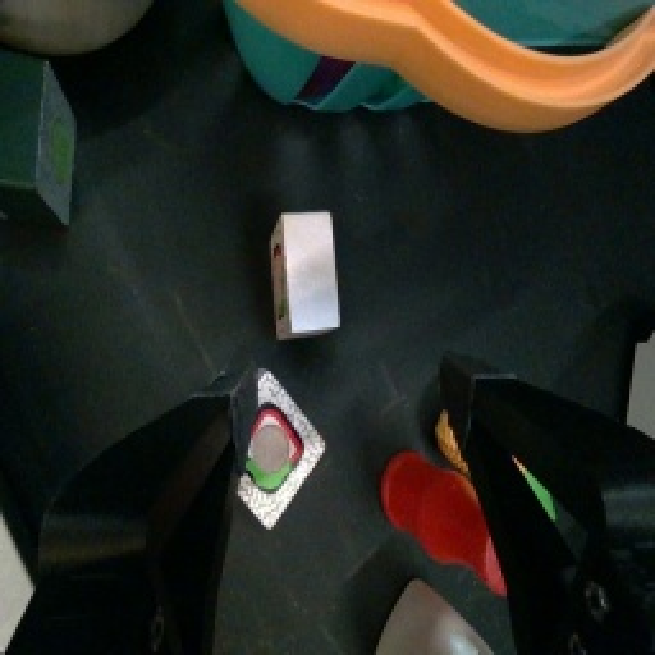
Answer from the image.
Question: Need depth of the black table at <154, 282> from the camera.
Answer: 16.3 centimetres.

Question: Need depth of the white block at <305, 272> from the camera.
Answer: 15.1 centimetres.

Question: Need depth of the point at <638, 280> from the camera.
Answer: 24.5 centimetres.

Question: Need depth of the point at <24, 456> from the camera.
Answer: 14.5 centimetres.

Question: Need depth of the point at <413, 190> from the camera.
Answer: 20.2 centimetres.

